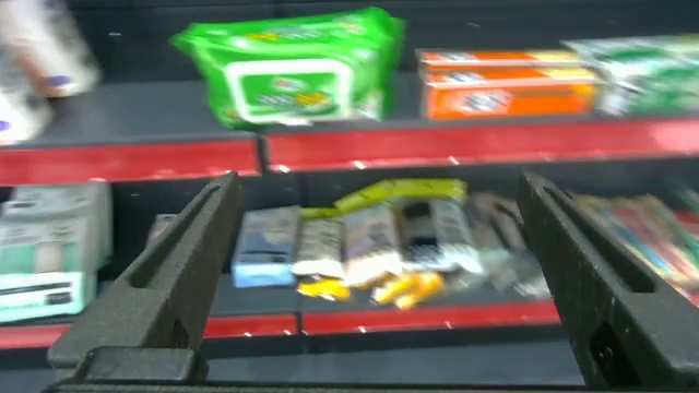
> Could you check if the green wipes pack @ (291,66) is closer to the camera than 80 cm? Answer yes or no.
yes
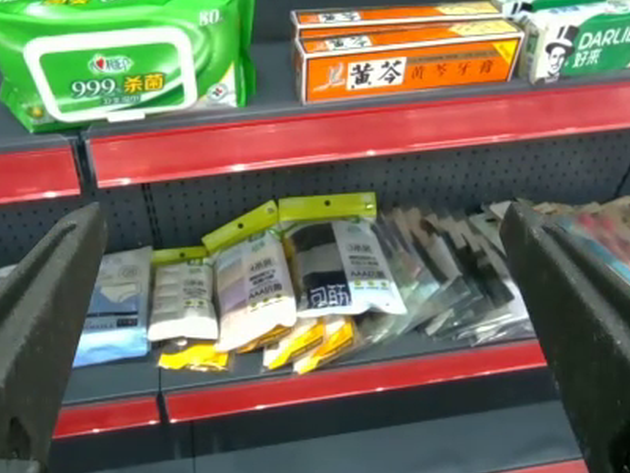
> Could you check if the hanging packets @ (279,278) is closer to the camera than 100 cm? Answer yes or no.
yes
